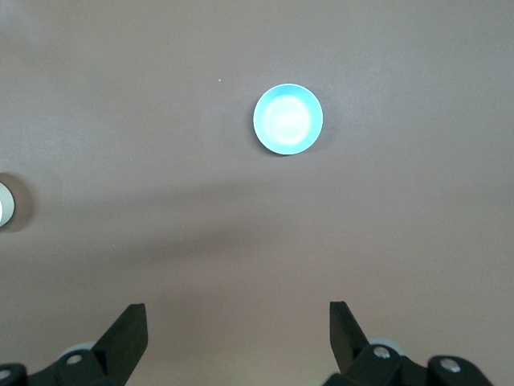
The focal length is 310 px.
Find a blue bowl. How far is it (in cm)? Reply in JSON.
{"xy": [288, 118], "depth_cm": 57.4}
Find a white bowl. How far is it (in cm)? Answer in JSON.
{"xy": [6, 203], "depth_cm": 57.4}
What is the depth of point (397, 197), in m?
0.595
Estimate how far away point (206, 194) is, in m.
0.600
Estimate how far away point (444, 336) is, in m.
0.640
